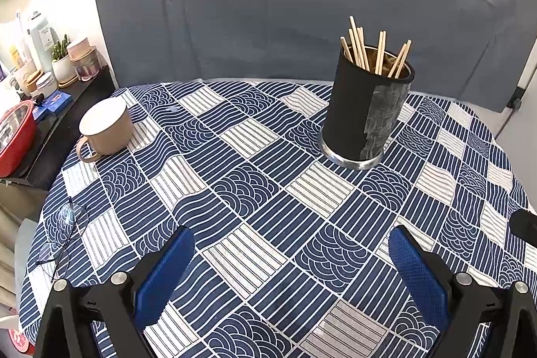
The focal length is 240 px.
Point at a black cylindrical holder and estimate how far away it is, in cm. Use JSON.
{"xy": [366, 102], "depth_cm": 28.7}
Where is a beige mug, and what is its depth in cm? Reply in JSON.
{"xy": [107, 128], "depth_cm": 30.0}
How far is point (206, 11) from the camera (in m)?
0.386
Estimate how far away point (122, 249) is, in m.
0.244
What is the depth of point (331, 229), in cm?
30.1
